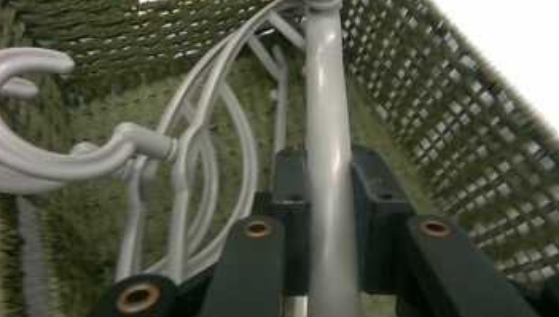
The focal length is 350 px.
In this picture, how far from the camera is the point at (24,118) (millimeters)? -> About 196mm
basket visible? Answer yes or no. -> Yes
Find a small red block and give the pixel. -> There isn't a small red block in this view.
